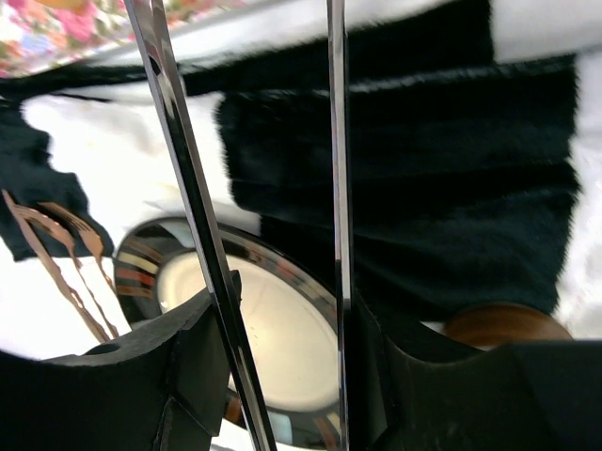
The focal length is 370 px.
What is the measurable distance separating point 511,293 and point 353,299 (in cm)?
11.3

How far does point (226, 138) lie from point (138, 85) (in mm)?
69

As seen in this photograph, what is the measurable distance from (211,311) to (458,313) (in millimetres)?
146

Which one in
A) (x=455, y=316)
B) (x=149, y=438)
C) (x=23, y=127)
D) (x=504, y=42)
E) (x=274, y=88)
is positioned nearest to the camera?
(x=149, y=438)

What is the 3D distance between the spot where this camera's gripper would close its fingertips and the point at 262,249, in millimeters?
59

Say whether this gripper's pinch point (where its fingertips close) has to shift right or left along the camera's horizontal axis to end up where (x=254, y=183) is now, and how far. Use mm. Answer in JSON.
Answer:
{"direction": "left", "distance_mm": 20}

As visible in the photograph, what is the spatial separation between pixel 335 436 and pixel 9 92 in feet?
1.117

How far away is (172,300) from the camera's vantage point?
0.304 metres

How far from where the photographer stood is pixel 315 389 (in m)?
0.287

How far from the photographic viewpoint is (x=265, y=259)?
0.215 metres

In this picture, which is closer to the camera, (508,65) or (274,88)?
(508,65)

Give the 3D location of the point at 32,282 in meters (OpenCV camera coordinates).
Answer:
(-0.296, 0.059, 0.402)

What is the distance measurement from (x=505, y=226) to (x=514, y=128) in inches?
1.71

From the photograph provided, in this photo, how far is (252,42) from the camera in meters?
0.178

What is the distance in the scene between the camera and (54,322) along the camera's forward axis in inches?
17.12

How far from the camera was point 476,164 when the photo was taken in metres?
0.152

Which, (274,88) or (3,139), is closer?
(274,88)

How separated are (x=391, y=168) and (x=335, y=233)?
0.042 m

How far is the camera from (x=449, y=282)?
0.189m

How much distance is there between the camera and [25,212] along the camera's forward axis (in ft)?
1.051

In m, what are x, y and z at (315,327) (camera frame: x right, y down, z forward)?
(0.008, 0.066, 0.246)

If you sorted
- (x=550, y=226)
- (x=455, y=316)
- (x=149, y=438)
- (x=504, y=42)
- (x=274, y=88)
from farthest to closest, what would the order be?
(x=455, y=316) → (x=274, y=88) → (x=550, y=226) → (x=504, y=42) → (x=149, y=438)

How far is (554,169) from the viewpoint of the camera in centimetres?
14.2

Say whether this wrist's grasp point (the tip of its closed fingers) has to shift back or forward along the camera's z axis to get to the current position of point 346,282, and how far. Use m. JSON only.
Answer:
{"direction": "back", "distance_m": 0.025}

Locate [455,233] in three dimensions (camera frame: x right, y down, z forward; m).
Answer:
(0.071, 0.002, 0.171)

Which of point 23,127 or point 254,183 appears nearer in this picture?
point 254,183

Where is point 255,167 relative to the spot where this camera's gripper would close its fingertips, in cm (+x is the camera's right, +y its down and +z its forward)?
(-1.9, -5.0, 3.9)
